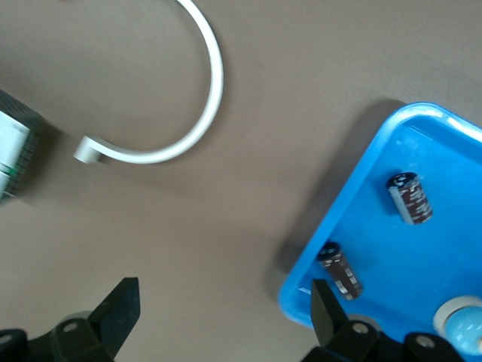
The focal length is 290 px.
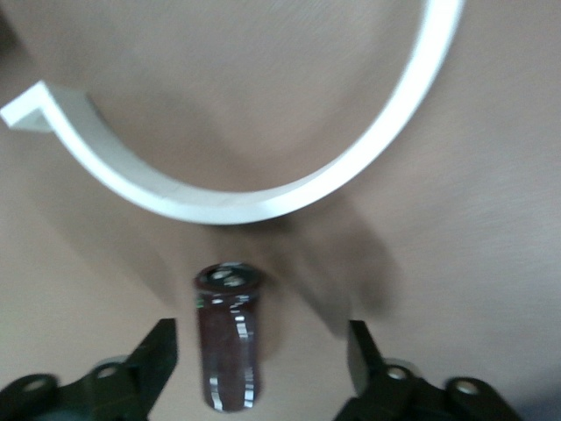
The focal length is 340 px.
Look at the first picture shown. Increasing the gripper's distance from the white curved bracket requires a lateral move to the right.
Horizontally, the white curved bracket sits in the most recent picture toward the left.
